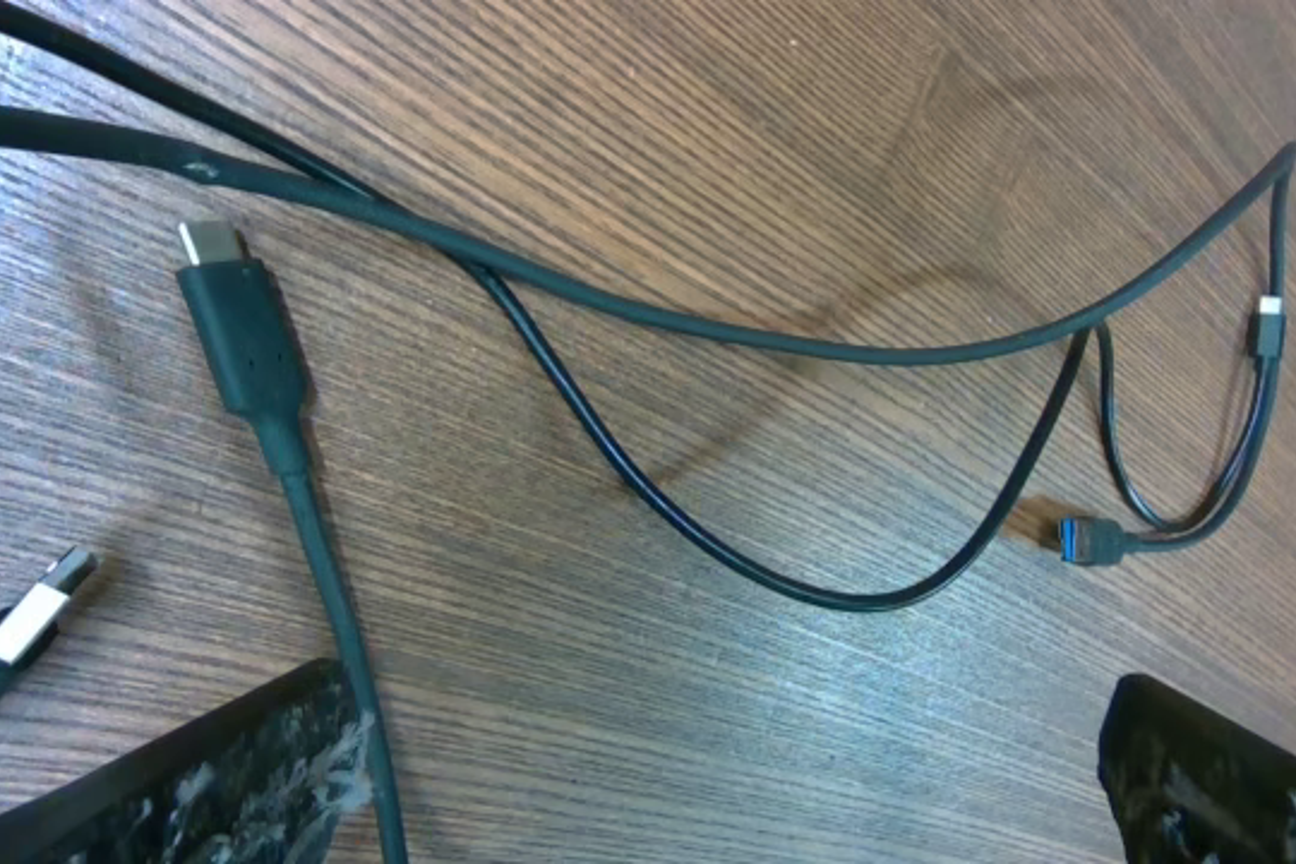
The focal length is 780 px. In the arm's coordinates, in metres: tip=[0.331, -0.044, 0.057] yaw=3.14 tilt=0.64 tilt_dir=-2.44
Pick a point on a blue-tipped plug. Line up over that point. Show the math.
Blue-tipped plug: pixel (1074, 538)
Where the gripper would land: (561, 579)
Error right in the image: about 0.153 m
Error up in the image: about -0.005 m, ignoring height (the point only appears above the landing spot because of the viewpoint)
Image right, in the arm's axes = (cos(yaw), sin(yaw)) = (cos(3.14), sin(3.14)) = (-1.000, 0.002)
Image up, in the arm's axes = (-sin(yaw), cos(yaw)) = (-0.002, -1.000)
Move = error right * image right + error up * image up = 0.153 * (-1.000, 0.002) + (-0.005) * (-0.002, -1.000) = (-0.153, 0.005) m
Target = tip + move = (0.331, -0.044) + (-0.153, 0.005) = (0.178, -0.039) m
Distance to move = sqrt((-0.153)^2 + 0.005^2) = 0.153 m
Lined up before the move (within 0.02 m)? 0.153 >= 0.02, so no
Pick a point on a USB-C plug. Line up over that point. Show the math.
USB-C plug: pixel (217, 248)
Where the gripper would land: (561, 579)
Error right in the image: about -0.057 m
Error up in the image: about 0.062 m
Image right, in the arm's axes = (cos(yaw), sin(yaw)) = (cos(3.14), sin(3.14)) = (-1.000, 0.002)
Image up, in the arm's axes = (-sin(yaw), cos(yaw)) = (-0.002, -1.000)
Move = error right * image right + error up * image up = -0.057 * (-1.000, 0.002) + 0.062 * (-0.002, -1.000) = (0.057, -0.062) m
Target = tip + move = (0.331, -0.044) + (0.057, -0.062) = (0.388, -0.106) m
Distance to move = sqrt(0.057^2 + (-0.062)^2) = 0.084 m
Lined up before the move (within 0.02 m)? 0.084 >= 0.02, so no
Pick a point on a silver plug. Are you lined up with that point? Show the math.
Silver plug: pixel (30, 618)
Where the gripper would land: (561, 579)
Error right in the image: about -0.082 m
Error up in the image: about 0.005 m, ignoring height (the point only appears below the landing spot because of the viewpoint)
Image right, in the arm's axes = (cos(yaw), sin(yaw)) = (cos(3.14), sin(3.14)) = (-1.000, 0.002)
Image up, in the arm's axes = (-sin(yaw), cos(yaw)) = (-0.002, -1.000)
Move = error right * image right + error up * image up = -0.082 * (-1.000, 0.002) + 0.005 * (-0.002, -1.000) = (0.082, -0.005) m
Target = tip + move = (0.331, -0.044) + (0.082, -0.005) = (0.413, -0.049) m
Distance to move = sqrt(0.082^2 + (-0.005)^2) = 0.082 m
Lined up (within 0.02 m)? 0.082 >= 0.02, so no
